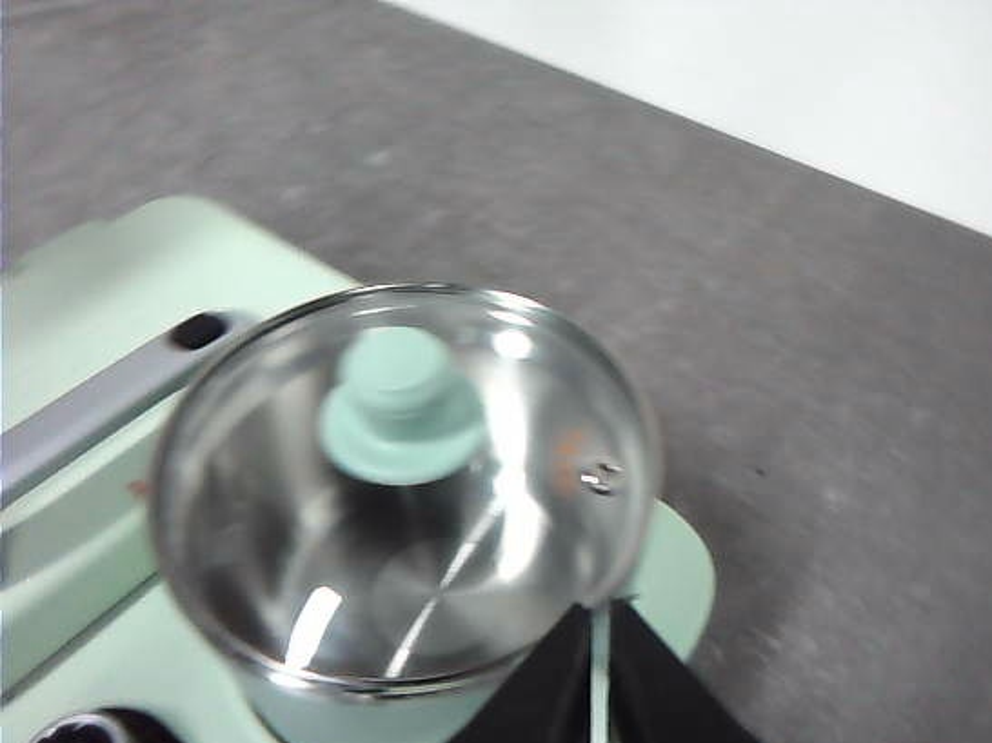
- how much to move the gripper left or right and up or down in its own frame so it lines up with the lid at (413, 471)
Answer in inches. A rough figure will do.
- The gripper should go 2 in to the left and 1 in down.
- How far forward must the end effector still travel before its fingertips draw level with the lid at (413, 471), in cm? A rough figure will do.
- Something like 11 cm.
